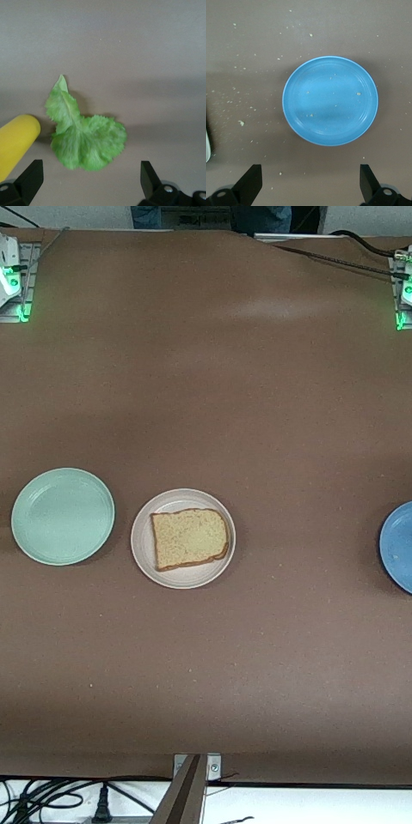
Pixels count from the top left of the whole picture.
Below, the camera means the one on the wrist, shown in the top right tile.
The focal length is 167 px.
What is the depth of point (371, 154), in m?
0.42
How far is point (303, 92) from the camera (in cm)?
35.8
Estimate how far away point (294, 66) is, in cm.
34.6
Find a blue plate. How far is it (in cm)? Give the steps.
Location: (330, 101)
Endpoints: (282, 101), (378, 101)
Size in pixels = 378 - 282 = 96 px
Physical size ~ 19.9 cm
Distance from the camera = focal length * physical size / size in pixels = 167 * 19.9 / 96 = 34.6 cm
